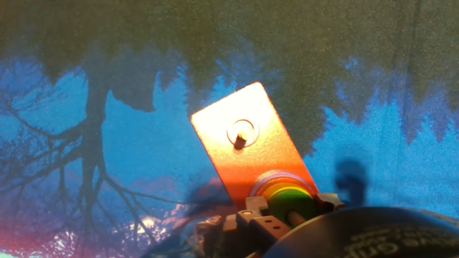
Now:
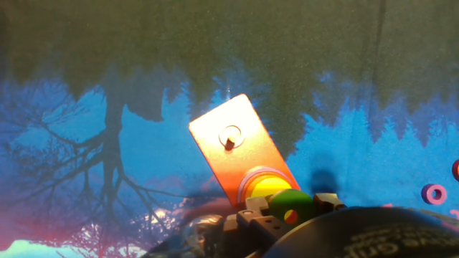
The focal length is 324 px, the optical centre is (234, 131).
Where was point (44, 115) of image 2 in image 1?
[14, 100]
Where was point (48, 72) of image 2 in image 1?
[21, 49]
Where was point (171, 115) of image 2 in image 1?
[164, 105]
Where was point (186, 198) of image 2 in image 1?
[179, 205]
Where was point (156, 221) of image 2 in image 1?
[143, 230]
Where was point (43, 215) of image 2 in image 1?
[10, 219]
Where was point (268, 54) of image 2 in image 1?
[283, 34]
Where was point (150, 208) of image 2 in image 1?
[136, 216]
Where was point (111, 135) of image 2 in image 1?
[92, 126]
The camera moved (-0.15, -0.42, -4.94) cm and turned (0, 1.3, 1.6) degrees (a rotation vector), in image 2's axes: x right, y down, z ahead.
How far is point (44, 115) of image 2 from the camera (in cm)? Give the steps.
Match in image 1: (14, 100)
Lens distortion: small
Without the rotation = (14, 100) rotated by (0, -1.3, -1.6) degrees = (2, 106)
Shift in x = 2 - 44 = -42 px
Pixels from centre = 2 - 234 = -232 px
Depth = (focal length * move right - pixels from centre * move ahead) / shift = (324 * (-0.15) - (-232) * (-4.94)) / (-42) = (-48.6 - 1146.08) / (-42) = -1194.68 / (-42) = 28.4 cm
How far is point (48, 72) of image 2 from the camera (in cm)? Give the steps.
Match in image 1: (21, 49)
Lens distortion: small
Without the rotation = (21, 49) rotated by (0, -1.3, -1.6) degrees = (8, 54)
Shift in x = 8 - 48 = -40 px
Pixels from centre = 8 - 234 = -226 px
Depth = (focal length * move right - pixels from centre * move ahead) / shift = (324 * (-0.15) - (-226) * (-4.94)) / (-40) = (-48.6 - 1116.44) / (-40) = -1165.04 / (-40) = 29.1 cm
